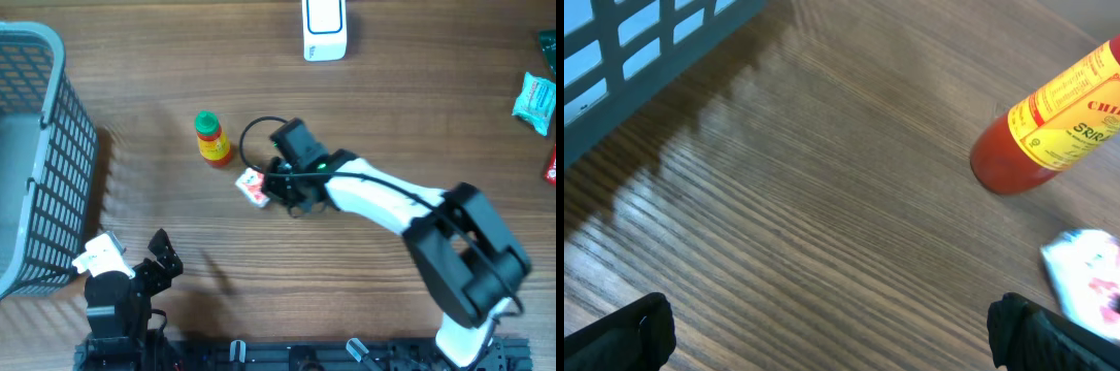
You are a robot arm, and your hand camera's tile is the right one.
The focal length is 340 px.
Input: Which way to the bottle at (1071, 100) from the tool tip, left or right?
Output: right
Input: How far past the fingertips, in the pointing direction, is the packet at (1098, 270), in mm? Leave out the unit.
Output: 121
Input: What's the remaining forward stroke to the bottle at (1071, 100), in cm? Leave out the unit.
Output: 14.3
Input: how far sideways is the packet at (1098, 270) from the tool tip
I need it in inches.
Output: 7.4 to the right
